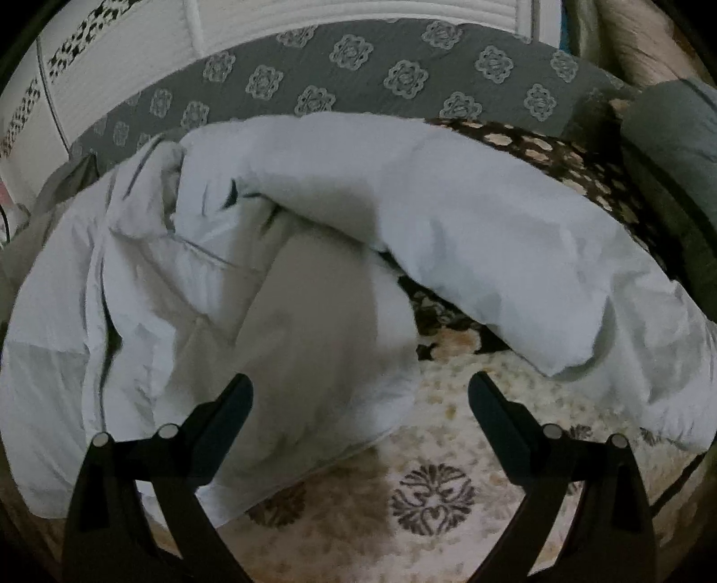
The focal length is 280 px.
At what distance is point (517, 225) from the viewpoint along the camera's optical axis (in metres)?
0.156

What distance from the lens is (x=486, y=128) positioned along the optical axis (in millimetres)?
406

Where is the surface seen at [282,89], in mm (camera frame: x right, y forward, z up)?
(-160, 438, 424)

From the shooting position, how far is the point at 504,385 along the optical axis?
0.166m

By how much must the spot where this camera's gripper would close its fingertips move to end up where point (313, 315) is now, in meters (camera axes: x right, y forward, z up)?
(-0.027, 0.024, 0.026)

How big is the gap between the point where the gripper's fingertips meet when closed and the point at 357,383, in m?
0.013

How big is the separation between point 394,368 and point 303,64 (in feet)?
1.912

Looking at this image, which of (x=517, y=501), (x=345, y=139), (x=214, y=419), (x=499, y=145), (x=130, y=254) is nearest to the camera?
(x=214, y=419)

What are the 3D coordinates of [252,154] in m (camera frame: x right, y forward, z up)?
(-0.096, 0.212, 0.126)

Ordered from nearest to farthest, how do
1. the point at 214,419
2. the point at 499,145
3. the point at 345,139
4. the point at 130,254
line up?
1. the point at 214,419
2. the point at 130,254
3. the point at 345,139
4. the point at 499,145

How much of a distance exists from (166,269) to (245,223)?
0.255 feet

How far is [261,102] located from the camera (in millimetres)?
454

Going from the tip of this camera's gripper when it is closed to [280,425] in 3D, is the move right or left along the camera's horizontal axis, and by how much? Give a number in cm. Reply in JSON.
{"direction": "left", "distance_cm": 4.0}

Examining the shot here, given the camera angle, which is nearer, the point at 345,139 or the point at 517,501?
the point at 517,501

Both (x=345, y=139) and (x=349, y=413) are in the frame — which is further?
(x=345, y=139)

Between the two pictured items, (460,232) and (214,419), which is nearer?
(214,419)

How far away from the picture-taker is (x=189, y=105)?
44.2 centimetres

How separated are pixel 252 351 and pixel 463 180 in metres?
0.174

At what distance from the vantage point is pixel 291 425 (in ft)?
0.407

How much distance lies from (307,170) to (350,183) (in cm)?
3.9

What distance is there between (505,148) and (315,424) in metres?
0.465

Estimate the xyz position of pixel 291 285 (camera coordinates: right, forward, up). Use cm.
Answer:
(-4.2, 16.7, 0.6)

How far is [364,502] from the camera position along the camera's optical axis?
132 millimetres

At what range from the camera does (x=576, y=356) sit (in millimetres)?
135

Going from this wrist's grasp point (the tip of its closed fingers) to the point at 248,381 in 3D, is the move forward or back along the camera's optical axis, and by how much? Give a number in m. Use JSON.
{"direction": "back", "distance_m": 0.029}

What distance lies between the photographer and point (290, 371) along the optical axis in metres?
0.135

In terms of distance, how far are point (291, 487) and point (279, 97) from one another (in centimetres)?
62.6
